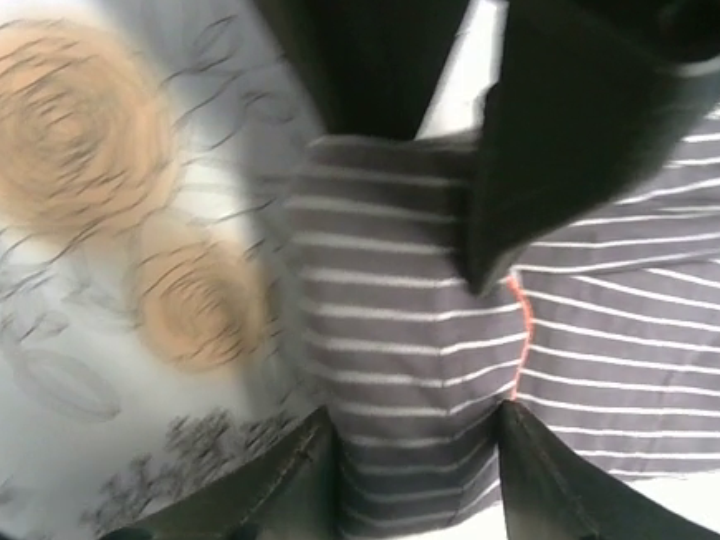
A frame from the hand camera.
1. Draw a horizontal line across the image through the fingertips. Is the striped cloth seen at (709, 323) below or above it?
The striped cloth seen at (709, 323) appears above the fingertips in the image.
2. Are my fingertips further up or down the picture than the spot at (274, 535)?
In the picture, the fingertips appear further up.
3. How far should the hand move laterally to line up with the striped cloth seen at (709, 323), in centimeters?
My estimate is 8 centimeters to the right.
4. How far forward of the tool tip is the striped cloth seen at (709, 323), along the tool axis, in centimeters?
4 centimeters.
